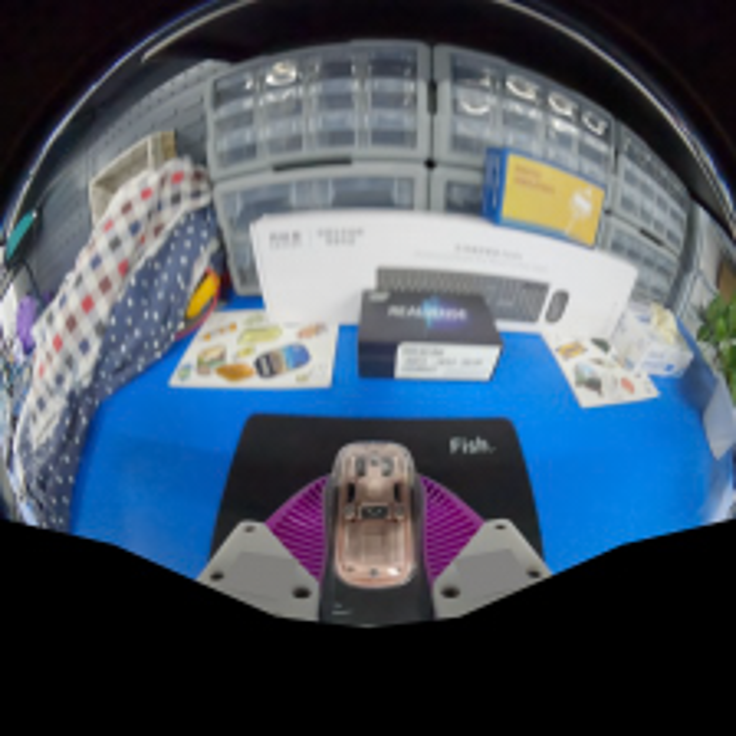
> Which object has the greater depth, the surface at column 586, row 471 or the surface at column 596, row 422? Tell me briefly.
Probably the surface at column 596, row 422.
> Does the surface at column 412, row 386 lie beyond 8.4 in of the camera? (Y/N)
Y
> What's the distance from my viewpoint to the surface at column 152, row 248? Roughly is fine. Tell me briefly.
It's 11 in away.
> how far between the surface at column 412, row 386 and the surface at column 596, row 422
Roughly is fine. Tell me briefly.
Around 9 in.
> What's the camera's distance to the surface at column 271, row 412? Roughly is fine. Tell me briefly.
The surface at column 271, row 412 sits about 11 in away.
> The surface at column 369, row 395 or the surface at column 251, row 264: which one is nearer the camera? Tell me briefly.
The surface at column 369, row 395.
> how far the surface at column 271, row 412 from the surface at column 586, row 471
Roughly is fine. Tell me briefly.
Estimated: 13 in.
